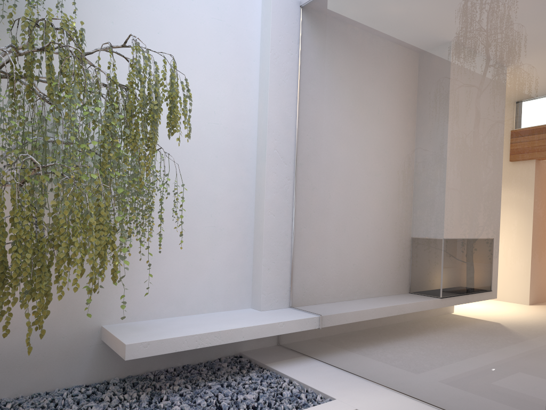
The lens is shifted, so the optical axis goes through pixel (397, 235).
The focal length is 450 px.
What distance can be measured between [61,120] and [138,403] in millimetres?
2006

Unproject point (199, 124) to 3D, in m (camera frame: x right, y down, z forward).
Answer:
(-1.68, -0.92, 3.73)

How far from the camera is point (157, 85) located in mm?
2394

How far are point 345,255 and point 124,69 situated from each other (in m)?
2.17

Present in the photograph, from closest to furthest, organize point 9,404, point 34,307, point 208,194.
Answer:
point 34,307
point 9,404
point 208,194

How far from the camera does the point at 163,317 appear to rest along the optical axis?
3.59 m

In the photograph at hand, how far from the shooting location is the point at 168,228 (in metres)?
3.60

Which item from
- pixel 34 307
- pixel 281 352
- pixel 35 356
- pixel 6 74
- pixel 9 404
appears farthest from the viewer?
pixel 281 352

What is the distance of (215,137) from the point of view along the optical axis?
3.82m

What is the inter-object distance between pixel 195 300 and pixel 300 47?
243 cm

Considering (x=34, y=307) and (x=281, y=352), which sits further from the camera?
(x=281, y=352)

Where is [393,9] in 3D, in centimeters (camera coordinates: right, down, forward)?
(-7, -162, 323)

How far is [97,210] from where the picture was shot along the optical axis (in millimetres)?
1968

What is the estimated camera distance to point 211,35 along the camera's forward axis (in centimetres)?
377

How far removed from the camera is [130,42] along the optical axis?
132 inches

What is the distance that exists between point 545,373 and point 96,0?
12.8 feet

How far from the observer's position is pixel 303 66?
13.4 feet

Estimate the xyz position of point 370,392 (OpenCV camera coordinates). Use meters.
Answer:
(-0.18, 1.09, 3.14)

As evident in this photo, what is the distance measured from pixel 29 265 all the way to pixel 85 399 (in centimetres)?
156

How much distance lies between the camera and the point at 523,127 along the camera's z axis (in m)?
2.46

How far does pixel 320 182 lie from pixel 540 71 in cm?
209

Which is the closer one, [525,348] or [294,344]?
[525,348]

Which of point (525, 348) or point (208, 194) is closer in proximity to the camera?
point (525, 348)
